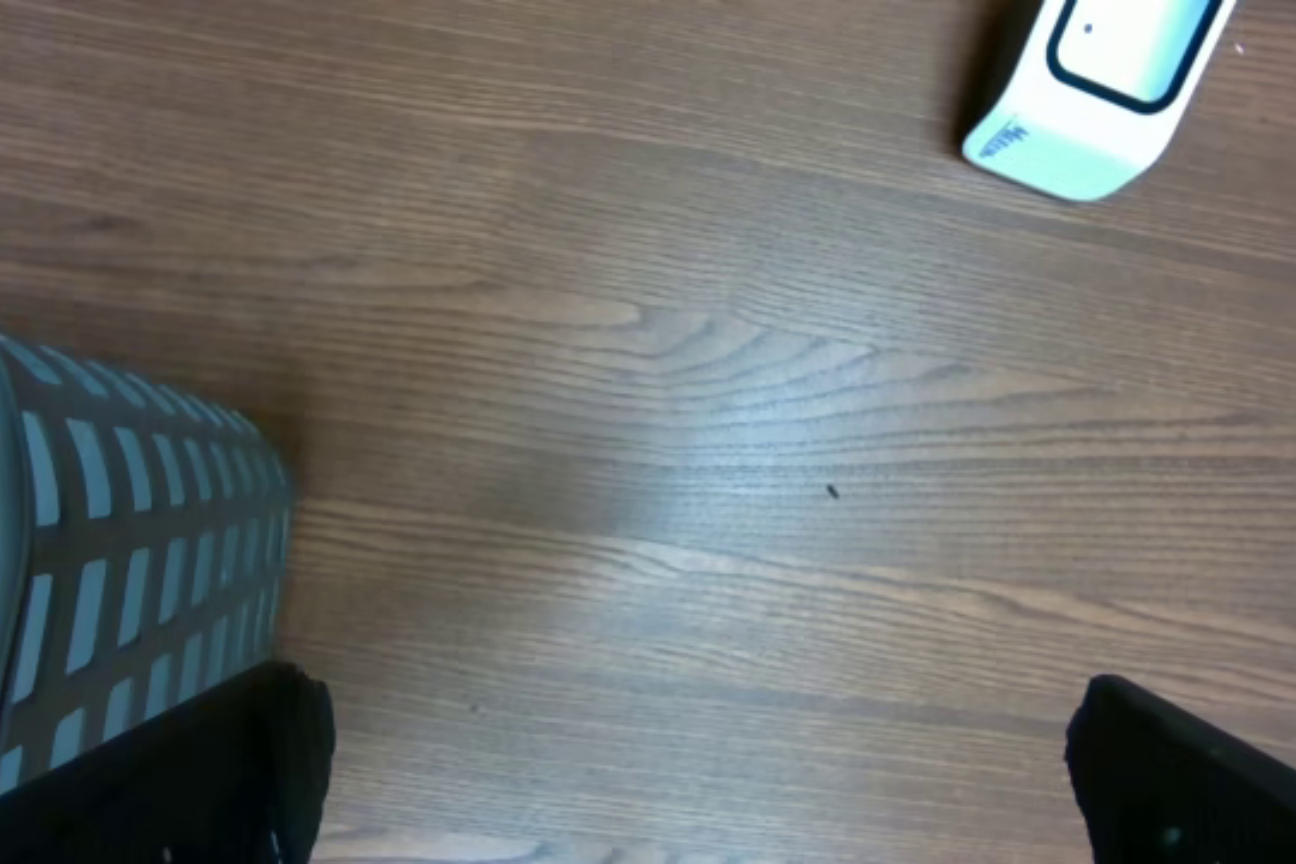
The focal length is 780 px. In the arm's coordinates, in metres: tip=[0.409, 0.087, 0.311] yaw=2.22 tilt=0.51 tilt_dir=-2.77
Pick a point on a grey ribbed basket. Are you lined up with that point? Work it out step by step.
Grey ribbed basket: pixel (152, 478)
Going straight down, the gripper lands at: (601, 517)
Offset right in the picture ≈ -0.133 m
Offset up in the picture ≈ 0.023 m
Picture right, in the arm's axes = (cos(yaw), sin(yaw)) = (cos(2.22), sin(2.22)) = (-0.605, 0.797)
Picture up, in the arm's axes = (-sin(yaw), cos(yaw)) = (-0.797, -0.605)
Move = offset right × picture right + offset up × picture up = -0.133 × (-0.605, 0.797) + 0.023 × (-0.797, -0.605) = (0.062, -0.120) m
Target = tip + move = (0.409, 0.087) + (0.062, -0.120) = (0.471, -0.033) m
Length of the move = √(0.062² + (-0.120)²) = 0.135 m
Lined up (within 0.02 m)? 0.135 ≥ 0.02, so no
